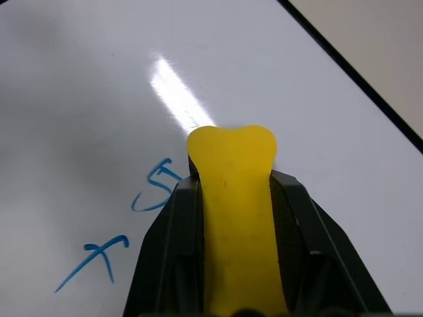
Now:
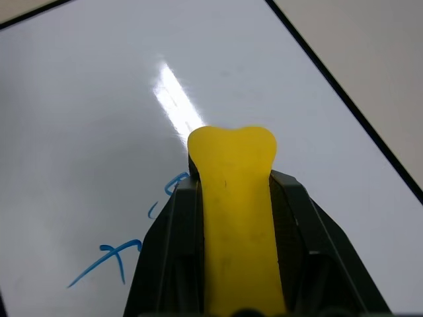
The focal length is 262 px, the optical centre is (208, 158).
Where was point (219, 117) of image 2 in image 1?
[201, 95]
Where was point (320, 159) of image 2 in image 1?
[316, 130]
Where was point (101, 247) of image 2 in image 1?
[86, 246]
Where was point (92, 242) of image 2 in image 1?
[76, 241]
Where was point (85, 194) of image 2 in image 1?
[65, 192]
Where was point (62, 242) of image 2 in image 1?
[45, 245]
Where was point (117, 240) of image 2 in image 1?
[102, 238]
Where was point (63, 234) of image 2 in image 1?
[45, 236]
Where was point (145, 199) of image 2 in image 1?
[127, 192]
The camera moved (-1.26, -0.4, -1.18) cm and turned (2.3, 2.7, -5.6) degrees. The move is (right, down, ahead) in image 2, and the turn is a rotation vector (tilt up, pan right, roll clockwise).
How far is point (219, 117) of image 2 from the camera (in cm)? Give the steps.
Match in image 1: (201, 95)
Lens distortion: small
Without the rotation = (201, 95) rotated by (-2.3, -2.7, 5.6) degrees = (194, 105)
Parallax in x = 194 − 219 = -25 px
Pixels from centre = 194 − 208 = -14 px
Depth = (focal length × move right − pixels from centre × move ahead) ÷ parallax = (262 × (-1.26) − (-14) × (-1.18)) ÷ (-25) = (-330.12 − 16.52) ÷ (-25) = -346.64 ÷ (-25) = 13.9 cm
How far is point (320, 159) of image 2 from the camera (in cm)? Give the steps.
Match in image 1: (316, 130)
Lens distortion: small
Without the rotation = (316, 130) rotated by (-2.3, -2.7, 5.6) degrees = (303, 151)
Parallax in x = 303 − 320 = -17 px
Pixels from centre = 303 − 208 = 95 px
Depth = (focal length × move right − pixels from centre × move ahead) ÷ parallax = (262 × (-1.26) − 95 × (-1.18)) ÷ (-17) = (-330.12 − (-112.1)) ÷ (-17) = -218.02 ÷ (-17) = 12.8 cm
